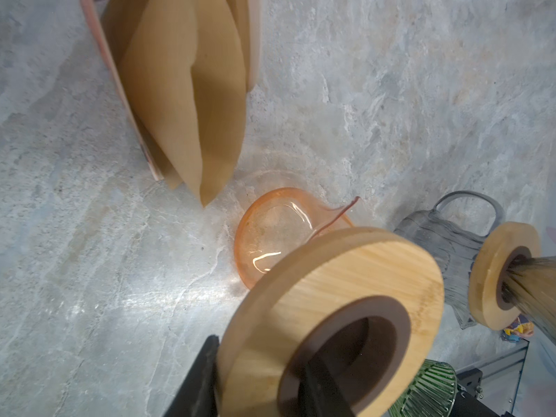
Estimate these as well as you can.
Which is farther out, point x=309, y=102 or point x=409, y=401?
Point x=409, y=401.
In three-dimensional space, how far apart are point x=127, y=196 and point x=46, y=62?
About 93 millimeters.
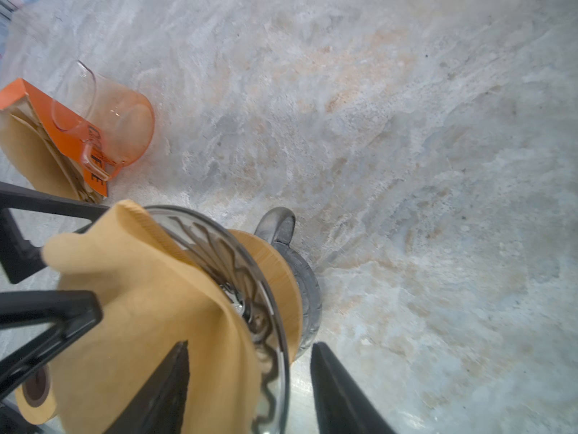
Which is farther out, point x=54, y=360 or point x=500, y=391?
Point x=500, y=391.
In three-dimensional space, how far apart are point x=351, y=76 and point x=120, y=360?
About 298 millimeters.
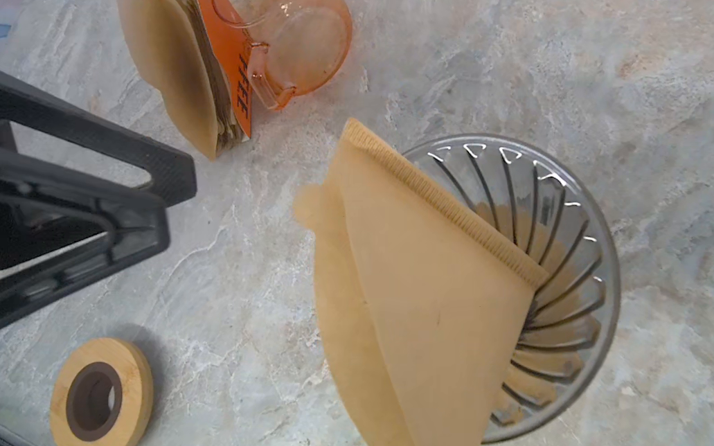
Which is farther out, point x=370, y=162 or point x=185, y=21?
Point x=185, y=21.
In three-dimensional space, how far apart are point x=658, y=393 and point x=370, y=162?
About 242 millimeters.
